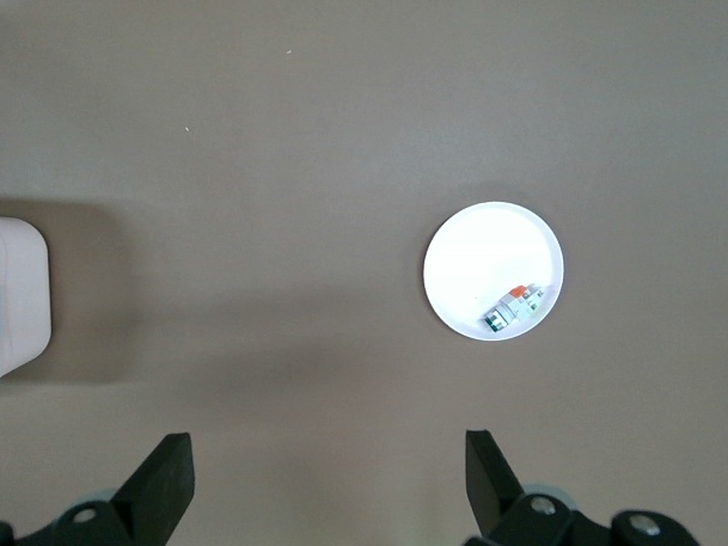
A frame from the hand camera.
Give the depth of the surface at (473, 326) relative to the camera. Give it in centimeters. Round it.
63 cm, roughly.
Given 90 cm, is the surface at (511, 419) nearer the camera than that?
Yep.
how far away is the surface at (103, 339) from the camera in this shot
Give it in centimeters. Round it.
I'd estimate 64 cm.
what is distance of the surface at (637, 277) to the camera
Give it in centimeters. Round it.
That's 63 cm.
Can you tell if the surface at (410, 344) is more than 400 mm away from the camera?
Yep.
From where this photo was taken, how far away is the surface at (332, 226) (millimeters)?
The camera is 618 mm from the surface at (332, 226).
